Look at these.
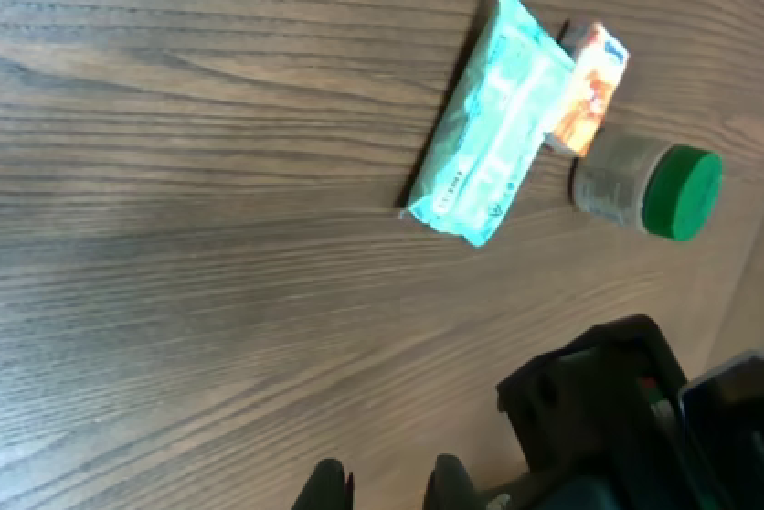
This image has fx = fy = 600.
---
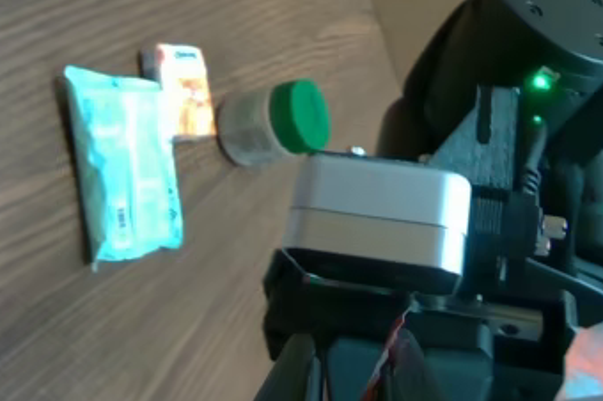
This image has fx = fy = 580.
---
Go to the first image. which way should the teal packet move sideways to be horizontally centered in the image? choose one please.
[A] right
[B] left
B
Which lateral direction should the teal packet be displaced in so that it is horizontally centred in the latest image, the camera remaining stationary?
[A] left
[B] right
B
